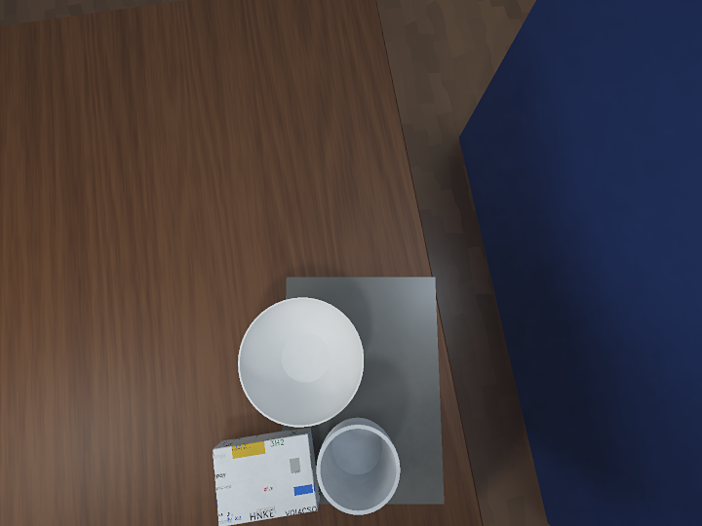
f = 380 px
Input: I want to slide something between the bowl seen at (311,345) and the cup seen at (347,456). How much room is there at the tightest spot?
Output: About 1.1 cm.
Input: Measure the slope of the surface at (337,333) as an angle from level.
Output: About 41 degrees.
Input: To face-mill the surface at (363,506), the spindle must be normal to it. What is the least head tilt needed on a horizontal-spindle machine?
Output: About 3 degrees.
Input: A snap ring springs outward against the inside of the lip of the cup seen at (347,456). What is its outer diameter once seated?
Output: About 8.1 cm.
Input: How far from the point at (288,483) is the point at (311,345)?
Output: About 15.9 cm.
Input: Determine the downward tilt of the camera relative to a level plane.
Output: About 80 degrees.
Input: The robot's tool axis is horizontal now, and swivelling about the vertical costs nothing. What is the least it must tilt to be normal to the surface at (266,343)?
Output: About 50 degrees.
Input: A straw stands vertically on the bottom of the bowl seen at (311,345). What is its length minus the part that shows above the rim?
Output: About 4.6 cm.
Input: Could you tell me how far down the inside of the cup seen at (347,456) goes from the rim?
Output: About 7.1 cm.
